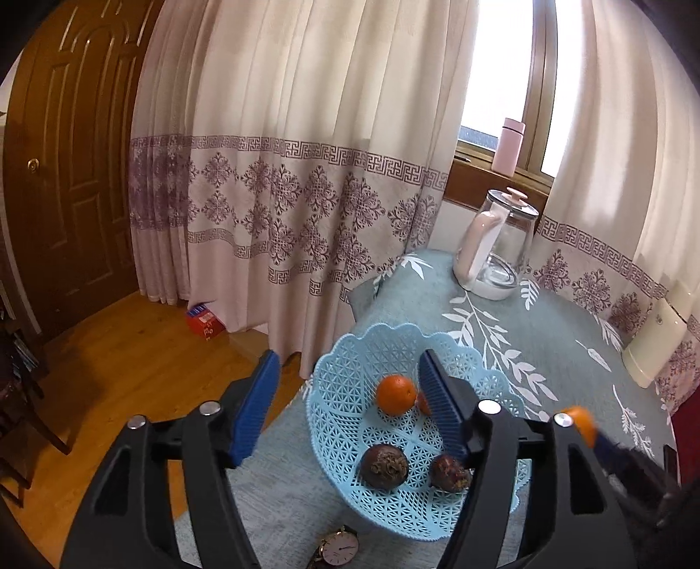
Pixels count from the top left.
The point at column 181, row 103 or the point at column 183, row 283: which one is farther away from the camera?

point at column 183, row 283

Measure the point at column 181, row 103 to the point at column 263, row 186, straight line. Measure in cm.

65.1

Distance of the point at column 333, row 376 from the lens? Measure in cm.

22.4

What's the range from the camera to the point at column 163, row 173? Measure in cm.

93.3

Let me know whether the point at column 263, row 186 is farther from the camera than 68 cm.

Yes

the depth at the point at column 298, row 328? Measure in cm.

101.0

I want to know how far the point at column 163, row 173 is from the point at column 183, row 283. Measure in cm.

59.0

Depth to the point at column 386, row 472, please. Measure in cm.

16.4

